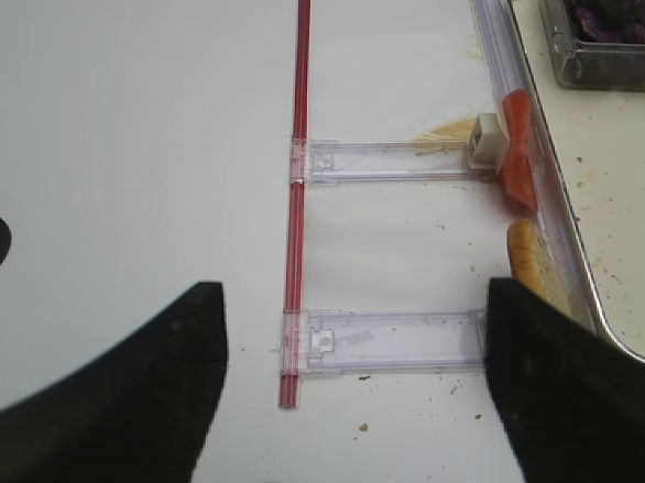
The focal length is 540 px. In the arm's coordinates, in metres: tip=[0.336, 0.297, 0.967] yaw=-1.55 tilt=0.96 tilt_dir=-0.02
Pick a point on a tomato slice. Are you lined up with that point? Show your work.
Tomato slice: pixel (514, 174)
Spot straight below the gripper: (334, 460)
Error right in the image ≈ 0.117 m
Error up in the image ≈ 0.164 m
Image right, in the arm's axes = (cos(yaw), sin(yaw)) = (cos(-1.55), sin(-1.55)) = (0.021, -1.000)
Image up, in the arm's axes = (-sin(yaw), cos(yaw)) = (1.000, 0.021)
Move = error right · image right + error up · image up = 0.117 · (0.021, -1.000) + 0.164 · (1.000, 0.021) = (0.166, -0.114) m
New position = tip + move = (0.336, 0.297) + (0.166, -0.114) = (0.502, 0.183) m
Distance to move = √(0.166² + (-0.114)²) = 0.201 m
Lined up (within 0.02 m)? 0.201 ≥ 0.02, so no
